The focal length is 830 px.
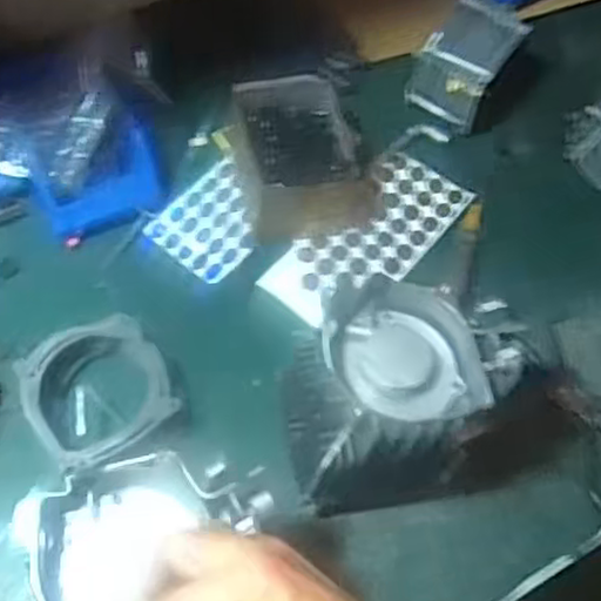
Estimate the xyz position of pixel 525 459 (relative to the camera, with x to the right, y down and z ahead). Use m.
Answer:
(0.215, 0.152, 0.807)

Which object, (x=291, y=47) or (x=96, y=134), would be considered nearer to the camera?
(x=96, y=134)

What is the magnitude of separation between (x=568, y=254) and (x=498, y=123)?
0.625 ft

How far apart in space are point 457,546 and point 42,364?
406mm

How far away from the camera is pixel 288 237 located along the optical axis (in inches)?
34.73

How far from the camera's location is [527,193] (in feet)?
3.10

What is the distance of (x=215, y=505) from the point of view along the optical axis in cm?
54.8

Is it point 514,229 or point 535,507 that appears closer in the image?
point 535,507

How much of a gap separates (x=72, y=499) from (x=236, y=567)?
195 millimetres

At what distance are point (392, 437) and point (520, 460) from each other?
26.6cm

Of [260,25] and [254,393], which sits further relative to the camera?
[260,25]

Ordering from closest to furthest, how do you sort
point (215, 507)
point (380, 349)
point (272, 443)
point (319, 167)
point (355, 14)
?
point (215, 507)
point (380, 349)
point (272, 443)
point (319, 167)
point (355, 14)

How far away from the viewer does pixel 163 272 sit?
0.83 meters

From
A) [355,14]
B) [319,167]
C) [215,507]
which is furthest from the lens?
[355,14]

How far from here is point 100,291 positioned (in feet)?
2.68

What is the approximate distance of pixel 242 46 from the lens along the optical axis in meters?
1.06

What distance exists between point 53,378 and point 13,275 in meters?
0.12

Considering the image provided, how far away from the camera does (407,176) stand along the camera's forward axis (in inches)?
36.91

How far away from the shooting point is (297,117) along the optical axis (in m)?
0.87

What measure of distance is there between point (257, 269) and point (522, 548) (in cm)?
36.6

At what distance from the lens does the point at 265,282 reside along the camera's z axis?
2.742ft

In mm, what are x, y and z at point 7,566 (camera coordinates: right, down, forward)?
(-247, 224, 694)

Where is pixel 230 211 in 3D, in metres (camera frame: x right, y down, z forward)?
(-0.074, -0.094, 0.885)
